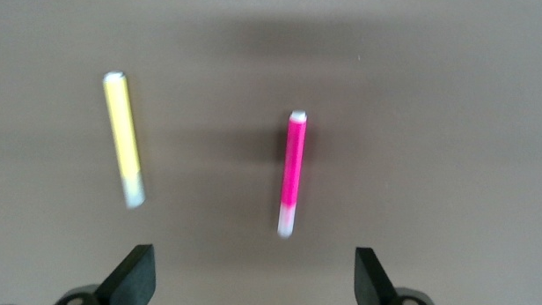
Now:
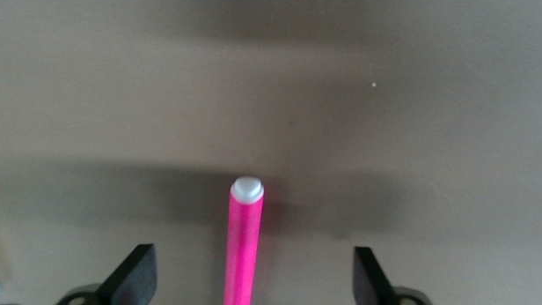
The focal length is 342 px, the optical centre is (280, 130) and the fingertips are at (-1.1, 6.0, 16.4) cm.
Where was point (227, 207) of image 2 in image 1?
[286, 129]
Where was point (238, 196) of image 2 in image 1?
[294, 119]
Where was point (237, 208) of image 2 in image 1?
[293, 126]
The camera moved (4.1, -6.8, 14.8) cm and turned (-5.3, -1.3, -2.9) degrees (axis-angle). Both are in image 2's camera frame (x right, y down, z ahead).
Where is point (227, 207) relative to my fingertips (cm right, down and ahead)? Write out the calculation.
Same point in image 1: (286, 129)
Lens distortion: small
With the camera's turn undone = (286, 129) rotated by (5.3, 1.3, 2.9) degrees = (295, 98)
Disparity in y = 98 − 207 = -109 px
Pixels from centre = 98 − 130 = -32 px
Depth = (focal length × move down − pixels from centre × move ahead) ÷ disparity = (342 × (-6.8) − (-32) × 14.8) ÷ (-109) = (-2325.6 − (-473.6)) ÷ (-109) = -1852 ÷ (-109) = 17.0 cm
Right of the camera = (x − centre x) × depth ÷ focal length = (227 − 280) × 17.0 ÷ 342 = -2.6 cm
Down from the camera = (y − centre y) × depth ÷ focal length = (207 − 130) × 17.0 ÷ 342 = 3.8 cm
Offset = (right, down, depth) − fingertips = (-2.6, 3.8, 17.0) − (-1.1, 6.0, 16.4) = (-1.5, -2.2, 0.6) cm
Would closing now pinch that exact spot? no
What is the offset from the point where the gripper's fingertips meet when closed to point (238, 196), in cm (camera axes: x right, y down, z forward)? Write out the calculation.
Same point in image 1: (294, 119)
Lens distortion: small
With the camera's turn undone = (294, 119) rotated by (5.3, 1.3, 2.9) degrees = (303, 88)
Disparity in y = 88 − 196 = -108 px
Pixels from centre = 88 − 130 = -42 px
Depth = (focal length × move down − pixels from centre × move ahead) ÷ disparity = (342 × (-6.8) − (-42) × 14.8) ÷ (-108) = (-2325.6 − (-621.6)) ÷ (-108) = -1704 ÷ (-108) = 15.8 cm
Right of the camera = (x − centre x) × depth ÷ focal length = (238 − 280) × 15.8 ÷ 342 = -1.9 cm
Down from the camera = (y − centre y) × depth ÷ focal length = (196 − 130) × 15.8 ÷ 342 = 3.0 cm
Offset = (right, down, depth) − fingertips = (-1.9, 3.0, 15.8) − (-1.1, 6.0, 16.4) = (-0.8, -3.0, -0.6) cm
Would closing now pinch that exact spot? no
